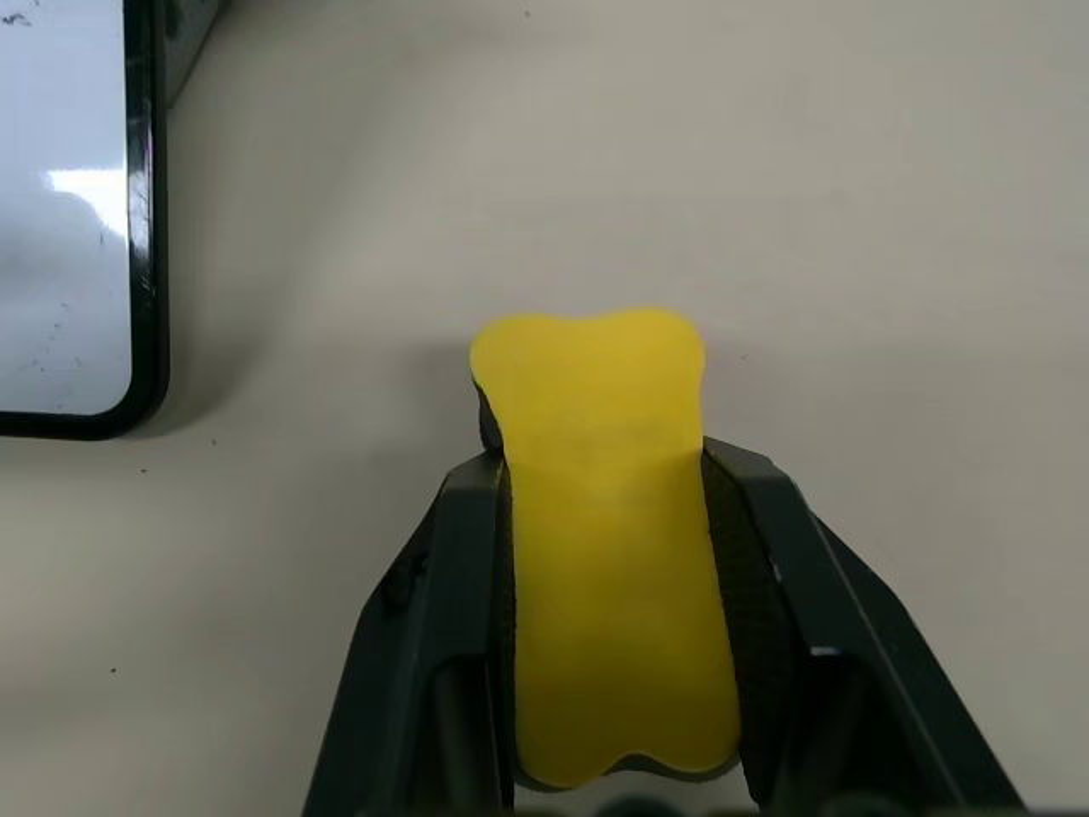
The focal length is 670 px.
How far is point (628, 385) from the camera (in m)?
0.097
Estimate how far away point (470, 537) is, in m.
0.070
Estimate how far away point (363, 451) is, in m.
0.107
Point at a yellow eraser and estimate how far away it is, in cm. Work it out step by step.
Pixel: (596, 513)
Opposite edges: (583, 318), (629, 758)
Span in the image = √((629 - 583)² + (758 - 318)²) = 442 px
Real span ≈ 6.0 cm
Depth = focal length · real span / span in the image = 670 · 6.0 / 442 = 9.1 cm
